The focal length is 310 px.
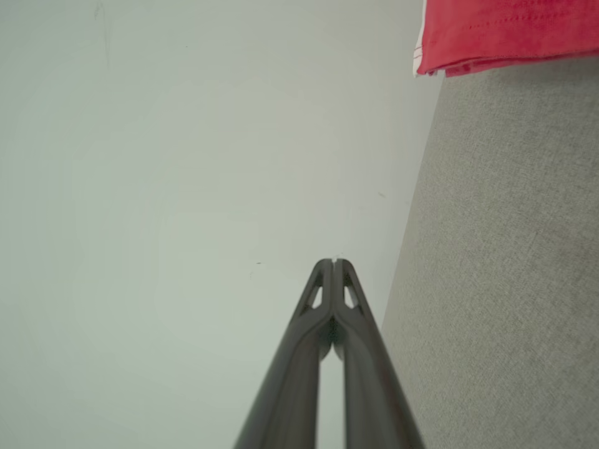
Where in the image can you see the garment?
(551, 31)

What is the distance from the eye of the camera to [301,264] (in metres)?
0.399

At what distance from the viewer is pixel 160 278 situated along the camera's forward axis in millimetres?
374

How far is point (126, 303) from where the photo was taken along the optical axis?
385mm

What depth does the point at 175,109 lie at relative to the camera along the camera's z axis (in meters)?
0.329

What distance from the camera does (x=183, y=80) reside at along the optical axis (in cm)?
32.7

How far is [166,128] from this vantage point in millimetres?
332

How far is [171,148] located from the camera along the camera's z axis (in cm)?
33.6
